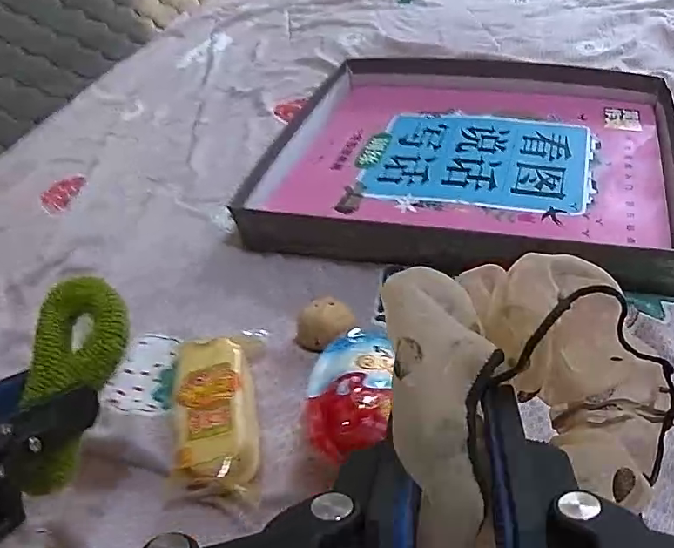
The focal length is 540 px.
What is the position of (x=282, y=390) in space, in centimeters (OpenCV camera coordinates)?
(-3.0, 6.2, 28.2)

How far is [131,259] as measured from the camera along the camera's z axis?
392mm

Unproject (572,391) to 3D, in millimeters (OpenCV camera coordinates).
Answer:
(48, 25, 101)

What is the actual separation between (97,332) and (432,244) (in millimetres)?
198

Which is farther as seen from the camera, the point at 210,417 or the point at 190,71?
the point at 190,71

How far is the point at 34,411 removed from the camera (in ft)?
0.575

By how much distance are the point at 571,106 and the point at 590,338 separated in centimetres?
38.0

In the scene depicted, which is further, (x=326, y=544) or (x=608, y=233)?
(x=608, y=233)

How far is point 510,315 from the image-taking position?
0.119 m

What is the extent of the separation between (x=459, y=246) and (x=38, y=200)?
427mm

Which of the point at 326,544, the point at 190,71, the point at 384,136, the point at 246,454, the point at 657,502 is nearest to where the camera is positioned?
the point at 326,544

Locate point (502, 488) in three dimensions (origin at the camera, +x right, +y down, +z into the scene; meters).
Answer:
(0.026, 0.036, 0.080)

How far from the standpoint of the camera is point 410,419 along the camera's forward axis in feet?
0.297

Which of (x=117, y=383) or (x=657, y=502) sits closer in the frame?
(x=657, y=502)

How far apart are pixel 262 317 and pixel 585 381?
0.247 meters

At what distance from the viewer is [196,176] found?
1.508ft

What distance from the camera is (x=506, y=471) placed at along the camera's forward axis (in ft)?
0.274

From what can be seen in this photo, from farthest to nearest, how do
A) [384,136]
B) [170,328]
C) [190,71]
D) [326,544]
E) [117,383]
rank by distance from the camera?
[190,71]
[384,136]
[170,328]
[117,383]
[326,544]

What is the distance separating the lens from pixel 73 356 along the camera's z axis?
0.205 metres

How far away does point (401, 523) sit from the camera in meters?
0.078

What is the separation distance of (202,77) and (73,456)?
52.7 centimetres

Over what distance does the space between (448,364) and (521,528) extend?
3.4cm

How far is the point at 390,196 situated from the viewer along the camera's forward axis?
0.383 metres
